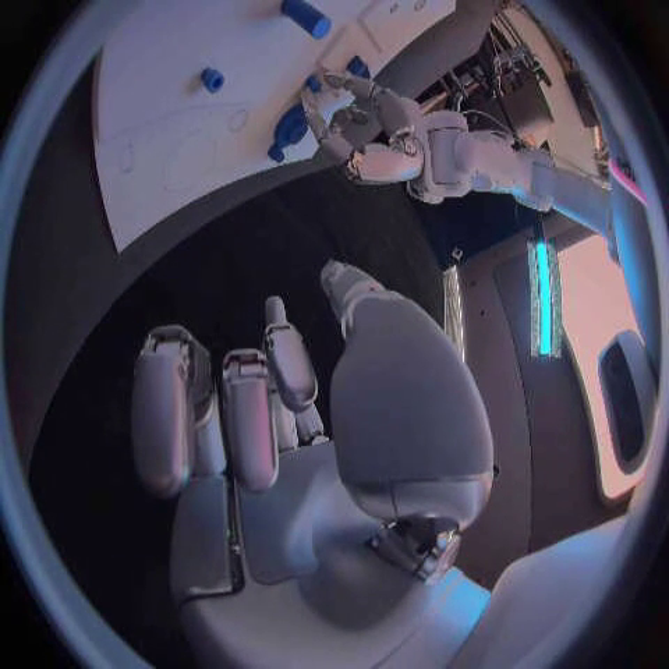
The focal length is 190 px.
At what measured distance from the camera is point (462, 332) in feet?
6.679

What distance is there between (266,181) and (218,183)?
0.603 feet

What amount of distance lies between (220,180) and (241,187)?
0.397 feet

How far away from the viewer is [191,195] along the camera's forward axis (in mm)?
167

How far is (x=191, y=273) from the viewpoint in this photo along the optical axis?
0.238 meters

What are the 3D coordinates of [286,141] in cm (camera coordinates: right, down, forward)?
(-6.5, -22.4, 21.4)

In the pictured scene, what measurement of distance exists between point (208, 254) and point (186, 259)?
0.039 metres

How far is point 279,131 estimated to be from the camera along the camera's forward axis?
0.194 metres

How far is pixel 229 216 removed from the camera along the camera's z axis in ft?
0.938

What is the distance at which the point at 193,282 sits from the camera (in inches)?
9.44

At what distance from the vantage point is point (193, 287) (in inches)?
9.44

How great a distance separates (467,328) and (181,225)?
2634 mm

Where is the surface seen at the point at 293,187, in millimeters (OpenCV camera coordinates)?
(-94, -294, 412)

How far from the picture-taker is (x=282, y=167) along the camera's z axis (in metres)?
0.373

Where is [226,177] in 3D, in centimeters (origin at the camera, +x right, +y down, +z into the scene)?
(-14.2, -17.0, 19.9)

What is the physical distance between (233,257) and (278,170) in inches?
8.38

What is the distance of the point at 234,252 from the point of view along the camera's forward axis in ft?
0.974
